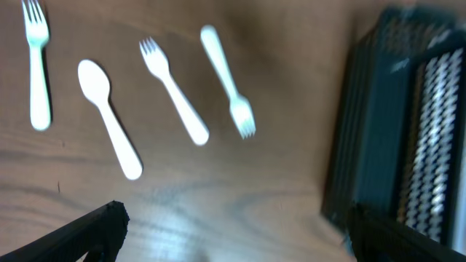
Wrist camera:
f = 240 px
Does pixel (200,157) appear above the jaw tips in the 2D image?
Yes.
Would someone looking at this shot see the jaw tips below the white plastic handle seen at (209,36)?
Yes.
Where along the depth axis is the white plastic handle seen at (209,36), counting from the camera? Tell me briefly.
331 mm from the camera.
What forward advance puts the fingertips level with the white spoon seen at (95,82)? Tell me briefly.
About 232 mm, forward only.
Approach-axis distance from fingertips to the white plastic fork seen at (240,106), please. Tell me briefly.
Estimated 234 mm.
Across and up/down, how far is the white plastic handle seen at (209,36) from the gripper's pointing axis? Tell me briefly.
Move 36 mm left and 46 mm up.
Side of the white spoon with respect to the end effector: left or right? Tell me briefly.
Left, that's it.
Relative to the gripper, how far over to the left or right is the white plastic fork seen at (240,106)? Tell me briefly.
Approximately 8 mm right.
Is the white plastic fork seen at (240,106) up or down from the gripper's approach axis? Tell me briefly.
It's down.
